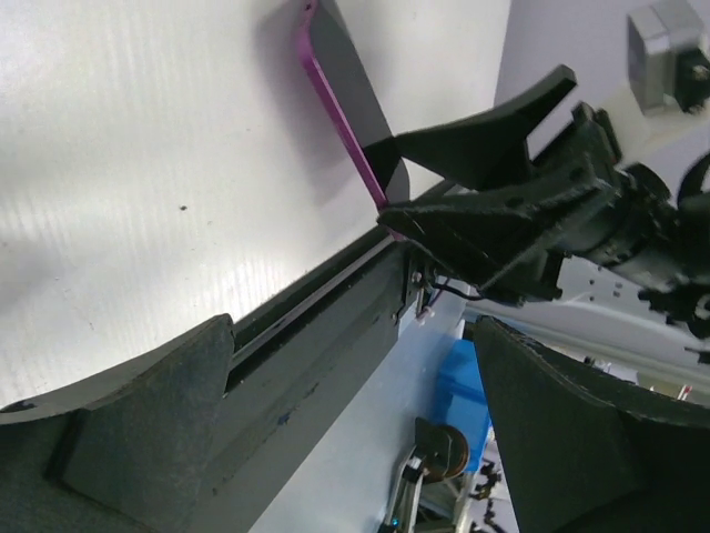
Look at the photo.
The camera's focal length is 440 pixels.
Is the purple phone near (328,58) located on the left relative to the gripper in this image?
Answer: yes
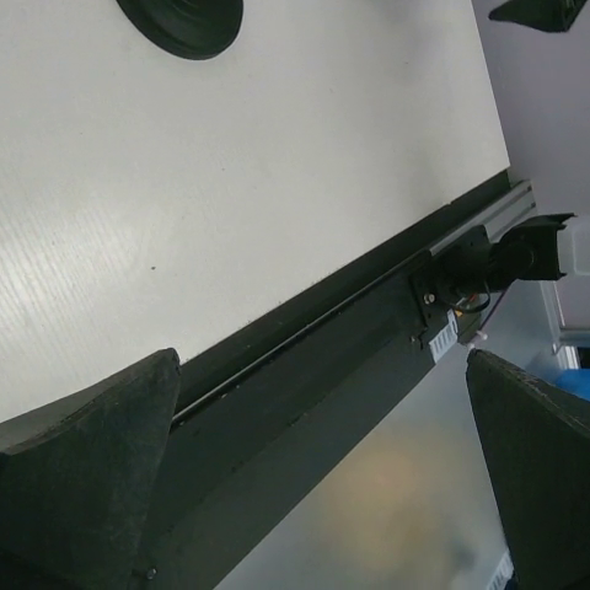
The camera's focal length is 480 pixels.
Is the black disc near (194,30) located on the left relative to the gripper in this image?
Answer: yes
